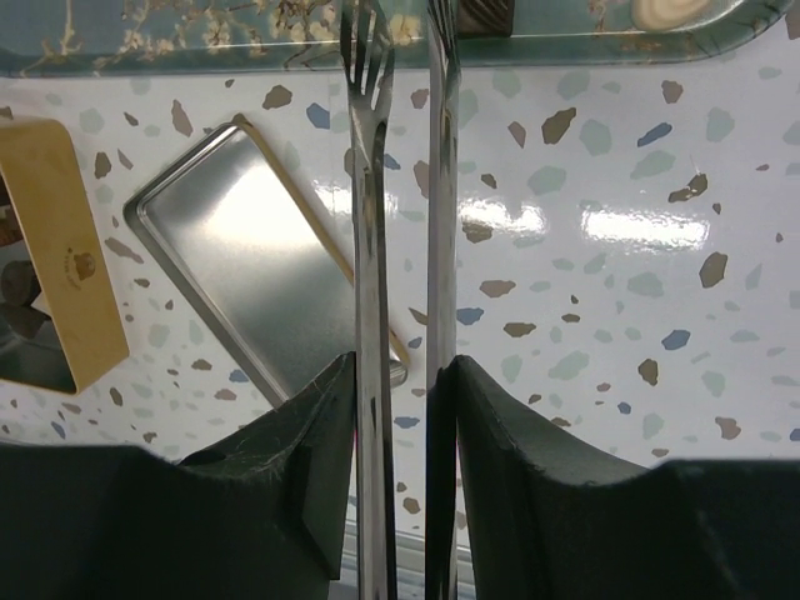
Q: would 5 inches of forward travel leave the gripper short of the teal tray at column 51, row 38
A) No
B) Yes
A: B
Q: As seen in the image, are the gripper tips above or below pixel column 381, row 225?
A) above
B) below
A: B
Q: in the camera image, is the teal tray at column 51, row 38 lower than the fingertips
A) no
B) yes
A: A
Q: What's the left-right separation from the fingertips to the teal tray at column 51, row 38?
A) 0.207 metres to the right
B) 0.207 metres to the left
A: B
